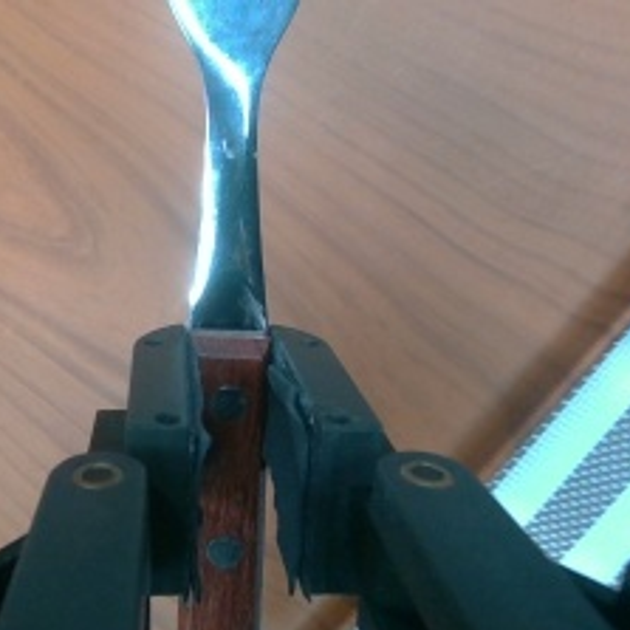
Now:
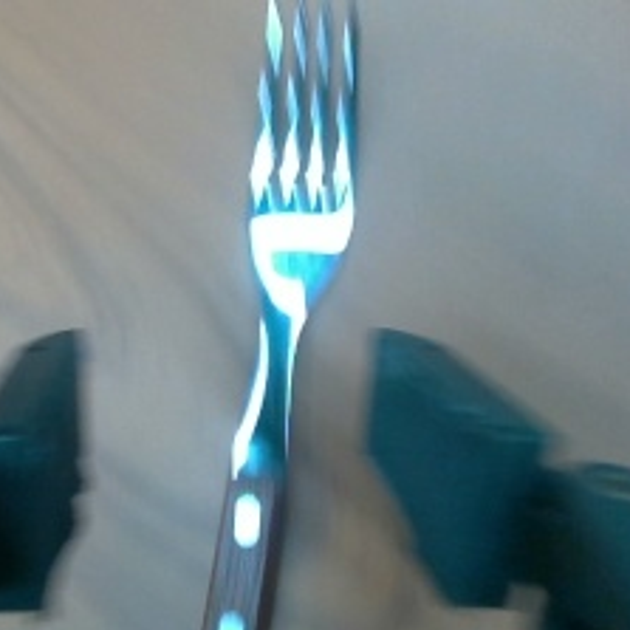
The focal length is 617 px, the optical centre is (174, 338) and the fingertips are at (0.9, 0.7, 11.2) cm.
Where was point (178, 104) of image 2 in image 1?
[128, 34]
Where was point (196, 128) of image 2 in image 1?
[145, 55]
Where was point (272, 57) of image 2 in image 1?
out of view
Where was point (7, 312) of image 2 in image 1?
out of view
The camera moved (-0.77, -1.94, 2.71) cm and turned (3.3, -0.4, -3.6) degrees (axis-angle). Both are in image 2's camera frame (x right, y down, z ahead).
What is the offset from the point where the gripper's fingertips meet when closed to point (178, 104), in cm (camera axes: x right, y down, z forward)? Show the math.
Same point in image 1: (128, 34)
Lens distortion: small
With the camera's turn undone = (128, 34) rotated by (-3.3, 0.4, 3.6) degrees = (151, 75)
Parallax in y = 75 - 104 = -29 px
Pixels from centre = 75 - 338 = -263 px
Depth = (focal length * move down - pixels from centre * move ahead) / parallax = (617 * (-1.94) - (-263) * 2.71) / (-29) = (-1196.98 - (-712.73)) / (-29) = -484.25 / (-29) = 16.7 cm
Right of the camera = (x - centre x) * depth / focal length = (178 - 174) * 16.7 / 617 = 0.1 cm
Down from the camera = (y - centre y) * depth / focal length = (104 - 338) * 16.7 / 617 = -6.3 cm
Offset = (right, down, depth) - fingertips = (0.1, -6.3, 16.7) - (0.9, 0.7, 11.2) = (-0.8, -7.0, 5.5) cm
Between the fingers? no
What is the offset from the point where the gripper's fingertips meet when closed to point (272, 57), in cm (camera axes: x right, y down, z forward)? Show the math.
Same point in image 1: out of view, so can't triangulate
Estimated depth ≈ 15.4 cm
Right of the camera = (x - centre x) * depth / focal length = (272 - 174) * 15.4 / 617 = 2.4 cm
Down from the camera = (y - centre y) * depth / focal length = (57 - 338) * 15.4 / 617 = -7.0 cm
Offset = (right, down, depth) - fingertips = (2.4, -7.0, 15.4) - (0.9, 0.7, 11.2) = (1.5, -7.7, 4.2) cm
Between the fingers? no
